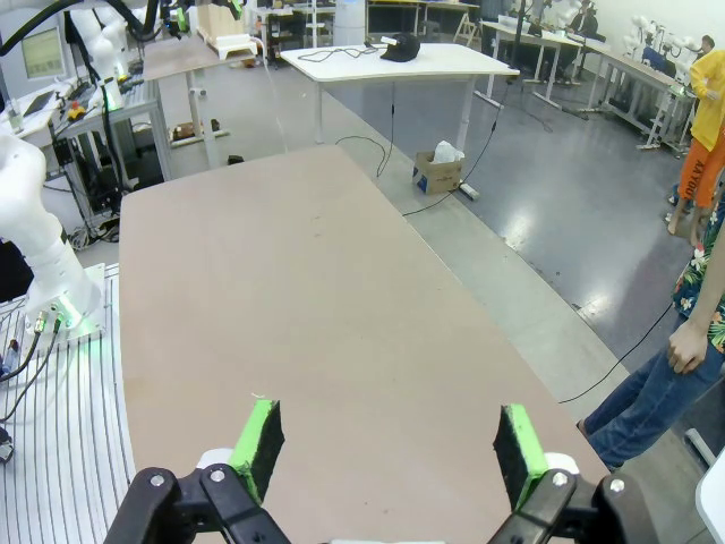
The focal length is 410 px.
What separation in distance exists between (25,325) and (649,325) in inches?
104.49

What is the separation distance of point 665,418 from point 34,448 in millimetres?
1513

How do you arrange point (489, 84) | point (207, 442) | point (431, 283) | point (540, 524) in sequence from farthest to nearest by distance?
1. point (489, 84)
2. point (431, 283)
3. point (207, 442)
4. point (540, 524)

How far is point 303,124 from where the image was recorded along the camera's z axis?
327.5 centimetres

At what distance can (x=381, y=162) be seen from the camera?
9.251 ft

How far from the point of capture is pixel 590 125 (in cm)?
385.5

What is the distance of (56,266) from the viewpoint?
2.305ft

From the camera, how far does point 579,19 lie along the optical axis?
12.383ft

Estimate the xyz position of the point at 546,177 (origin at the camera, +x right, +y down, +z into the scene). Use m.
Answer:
(1.418, -0.844, 2.849)

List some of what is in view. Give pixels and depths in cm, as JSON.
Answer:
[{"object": "table", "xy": [295, 295], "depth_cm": 69.7}]

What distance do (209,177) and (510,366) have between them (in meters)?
0.836

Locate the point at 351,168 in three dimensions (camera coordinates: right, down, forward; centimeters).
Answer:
(-2.8, -30.2, 100.8)

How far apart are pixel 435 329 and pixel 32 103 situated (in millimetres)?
3017

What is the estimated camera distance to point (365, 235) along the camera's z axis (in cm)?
81.4

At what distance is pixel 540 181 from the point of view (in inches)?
110.09

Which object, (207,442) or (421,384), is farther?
(421,384)

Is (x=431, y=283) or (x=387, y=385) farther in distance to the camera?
(x=431, y=283)

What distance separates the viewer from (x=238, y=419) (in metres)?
0.527
